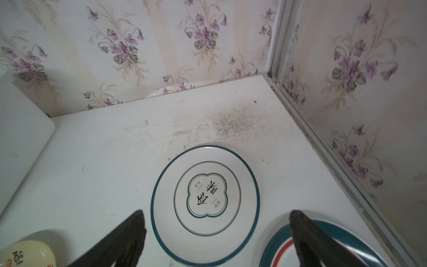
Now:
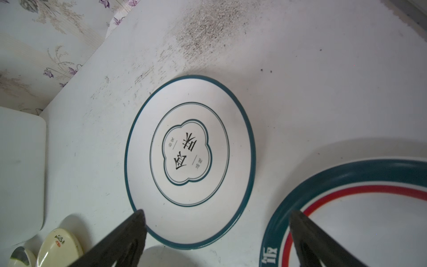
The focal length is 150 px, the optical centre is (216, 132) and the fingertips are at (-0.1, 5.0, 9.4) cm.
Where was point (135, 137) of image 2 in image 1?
[167, 172]
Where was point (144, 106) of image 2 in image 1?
[183, 153]
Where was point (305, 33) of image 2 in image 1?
[286, 150]
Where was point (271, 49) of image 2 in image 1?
[268, 151]
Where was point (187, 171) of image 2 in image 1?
[207, 208]
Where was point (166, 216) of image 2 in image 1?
[181, 241]
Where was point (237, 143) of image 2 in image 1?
[247, 197]
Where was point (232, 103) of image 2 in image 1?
[248, 172]
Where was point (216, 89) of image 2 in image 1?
[238, 161]
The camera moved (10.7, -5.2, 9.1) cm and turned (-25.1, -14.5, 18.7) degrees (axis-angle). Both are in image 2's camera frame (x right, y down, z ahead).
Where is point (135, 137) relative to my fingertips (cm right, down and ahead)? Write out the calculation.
In image 1: (167, 172)
Lens distortion: small
With the camera's turn undone = (167, 172) rotated by (25.1, 14.5, -18.7) degrees = (211, 112)
Parallax in x = 211 - 135 = 76 px
Pixels from centre = 211 - 216 = -5 px
Depth = (focal length × move right - pixels from centre × move ahead) / parallax = (150 × 10.7 - (-5) × 9.1) / 76 = (1605 - (-45.5)) / 76 = 1650.5 / 76 = 21.7 cm
Right of the camera = (x - centre x) × depth / focal length = (135 - 216) × 21.7 / 150 = -11.7 cm
Down from the camera = (y - centre y) × depth / focal length = (137 - 132) × 21.7 / 150 = 0.7 cm
Offset = (right, down, depth) - fingertips = (-11.7, 0.7, 21.7) - (-0.1, 5.0, 9.4) = (-11.6, -4.3, 12.3) cm
Would the fingertips close on that exact spot? no
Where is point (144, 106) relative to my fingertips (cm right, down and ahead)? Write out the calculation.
In image 1: (183, 153)
Lens distortion: small
With the camera's turn undone = (183, 153) rotated by (25.1, 14.5, -18.7) degrees = (219, 90)
Parallax in x = 219 - 144 = 75 px
Pixels from centre = 219 - 216 = 3 px
Depth = (focal length × move right - pixels from centre × move ahead) / parallax = (150 × 10.7 - 3 × 9.1) / 75 = (1605 - 27.3) / 75 = 1577.7 / 75 = 21.0 cm
Right of the camera ≈ -10.0 cm
Down from the camera ≈ -3.4 cm
Offset = (right, down, depth) - fingertips = (-10.0, -3.4, 21.0) - (-0.1, 5.0, 9.4) = (-9.9, -8.4, 11.6) cm
Would the fingertips close on that exact spot? no
